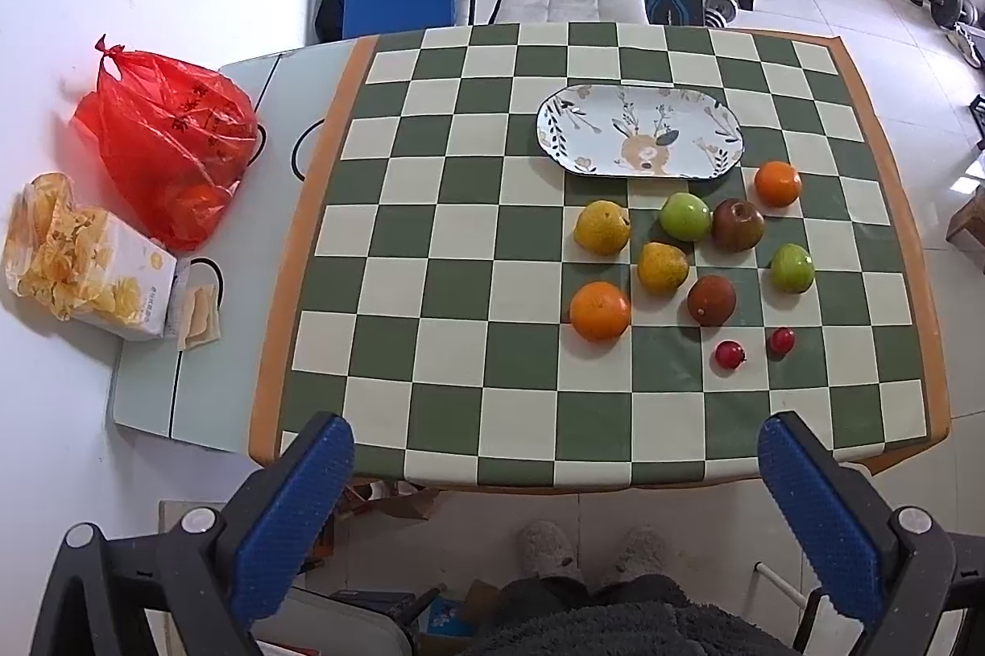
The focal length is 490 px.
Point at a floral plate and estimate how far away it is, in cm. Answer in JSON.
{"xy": [599, 129], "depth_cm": 63.6}
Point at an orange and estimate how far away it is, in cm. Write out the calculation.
Position in the image: (599, 307)
Endpoints: (578, 290), (621, 333)
Size in pixels = √((621 − 578)² + (333 − 290)²) = 61 px
Real size ≈ 6.4 cm
Depth = focal length × real size / size in pixels = 490 × 6.4 / 61 = 51.4 cm
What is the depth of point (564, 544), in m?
1.012
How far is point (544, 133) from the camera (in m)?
0.618
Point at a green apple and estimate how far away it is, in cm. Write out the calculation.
Position in the image: (684, 216)
Endpoints: (665, 203), (707, 232)
Size in pixels = √((707 − 665)² + (232 − 203)²) = 51 px
Real size ≈ 5.9 cm
Depth = focal length × real size / size in pixels = 490 × 5.9 / 51 = 56.7 cm
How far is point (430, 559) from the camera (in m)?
1.030
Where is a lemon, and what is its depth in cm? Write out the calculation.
Position in the image: (604, 223)
Endpoints: (579, 215), (628, 240)
Size in pixels = √((628 − 579)² + (240 − 215)²) = 55 px
Real size ≈ 5.9 cm
Depth = focal length × real size / size in pixels = 490 × 5.9 / 55 = 52.6 cm
